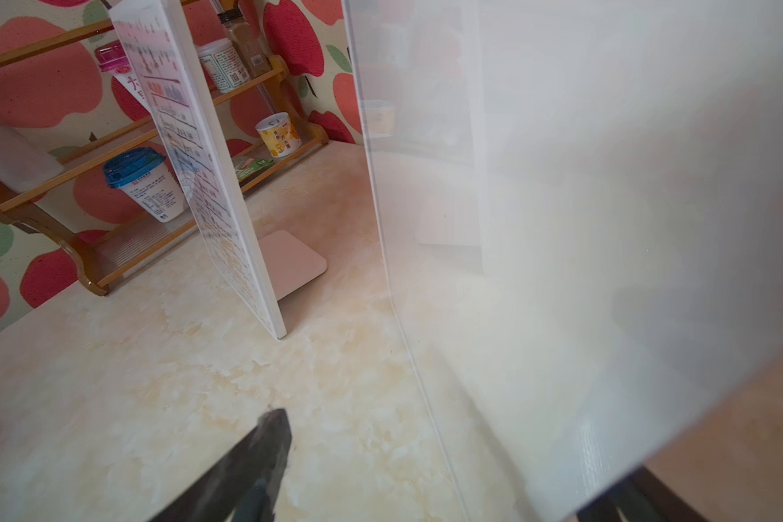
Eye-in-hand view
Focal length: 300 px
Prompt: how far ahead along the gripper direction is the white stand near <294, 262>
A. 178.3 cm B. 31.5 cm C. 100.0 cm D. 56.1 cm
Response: B

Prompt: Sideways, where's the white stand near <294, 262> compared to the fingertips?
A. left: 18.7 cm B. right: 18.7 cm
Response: A

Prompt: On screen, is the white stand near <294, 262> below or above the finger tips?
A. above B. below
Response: A

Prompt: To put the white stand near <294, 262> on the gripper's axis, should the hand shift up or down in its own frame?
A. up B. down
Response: B

